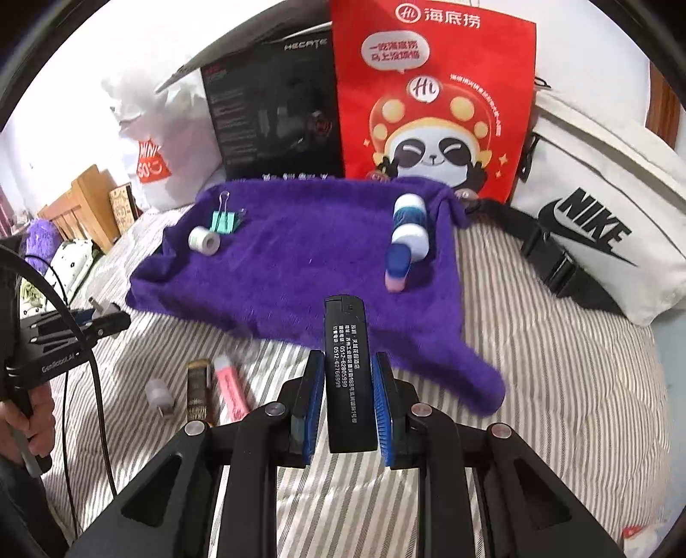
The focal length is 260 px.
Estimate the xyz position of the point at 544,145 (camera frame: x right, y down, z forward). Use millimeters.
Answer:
(231, -172, 210)

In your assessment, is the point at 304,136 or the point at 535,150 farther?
the point at 304,136

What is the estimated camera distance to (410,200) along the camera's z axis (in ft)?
0.874

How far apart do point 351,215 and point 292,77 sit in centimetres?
20.5

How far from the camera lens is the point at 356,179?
1.092ft

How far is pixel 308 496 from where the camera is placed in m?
0.132

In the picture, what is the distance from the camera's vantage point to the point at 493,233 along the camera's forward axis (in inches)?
11.32

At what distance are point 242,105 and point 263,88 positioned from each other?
46mm

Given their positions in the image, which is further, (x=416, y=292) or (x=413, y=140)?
(x=413, y=140)

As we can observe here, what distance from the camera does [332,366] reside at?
11.7cm

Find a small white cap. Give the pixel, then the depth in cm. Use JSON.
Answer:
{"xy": [159, 395], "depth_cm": 16.0}

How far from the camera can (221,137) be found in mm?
332

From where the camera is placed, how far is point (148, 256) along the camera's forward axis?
0.249 metres

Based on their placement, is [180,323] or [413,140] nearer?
[180,323]

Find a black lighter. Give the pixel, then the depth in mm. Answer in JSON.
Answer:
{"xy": [347, 374], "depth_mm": 114}

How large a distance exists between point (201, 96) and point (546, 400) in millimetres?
602

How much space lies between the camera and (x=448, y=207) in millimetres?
260

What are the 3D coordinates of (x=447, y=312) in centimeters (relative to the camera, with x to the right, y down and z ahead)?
(7.0, 1.5, 17.8)

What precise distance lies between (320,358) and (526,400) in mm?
167
